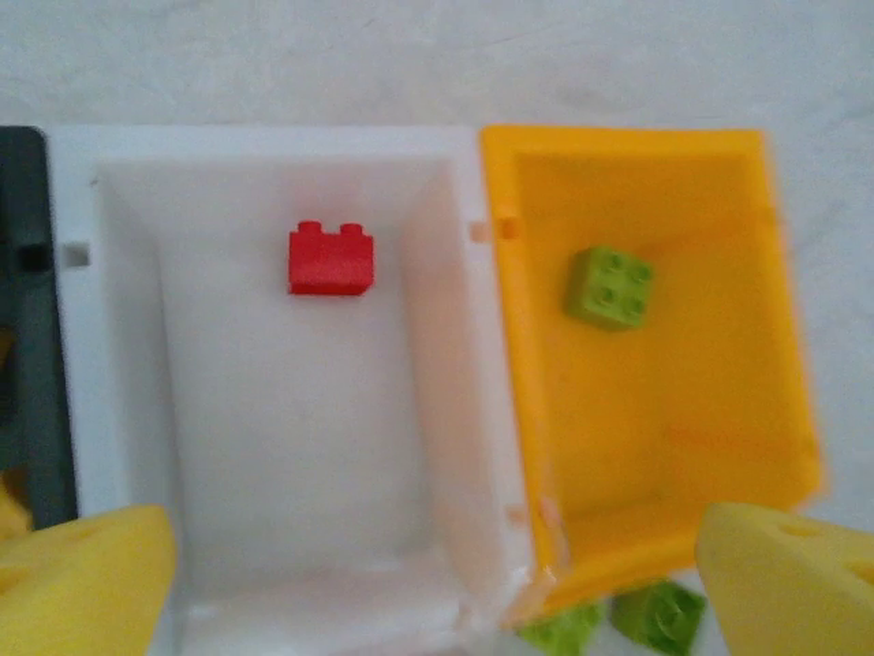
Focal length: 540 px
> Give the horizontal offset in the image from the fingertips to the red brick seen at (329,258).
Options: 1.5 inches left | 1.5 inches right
1.5 inches left
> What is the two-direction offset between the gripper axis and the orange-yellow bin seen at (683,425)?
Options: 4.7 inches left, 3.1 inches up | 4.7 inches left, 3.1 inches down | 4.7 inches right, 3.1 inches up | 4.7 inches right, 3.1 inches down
4.7 inches right, 3.1 inches down
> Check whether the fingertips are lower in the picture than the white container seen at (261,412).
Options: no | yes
yes
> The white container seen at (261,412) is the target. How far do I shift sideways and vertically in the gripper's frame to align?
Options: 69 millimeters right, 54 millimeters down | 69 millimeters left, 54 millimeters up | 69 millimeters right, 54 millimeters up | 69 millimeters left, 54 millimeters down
69 millimeters left, 54 millimeters down
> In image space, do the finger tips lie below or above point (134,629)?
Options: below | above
above
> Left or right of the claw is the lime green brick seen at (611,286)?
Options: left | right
right
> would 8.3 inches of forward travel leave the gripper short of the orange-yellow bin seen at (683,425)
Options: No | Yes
No
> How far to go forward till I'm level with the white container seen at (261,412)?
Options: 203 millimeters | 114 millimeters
114 millimeters
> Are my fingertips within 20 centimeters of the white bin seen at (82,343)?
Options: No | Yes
Yes
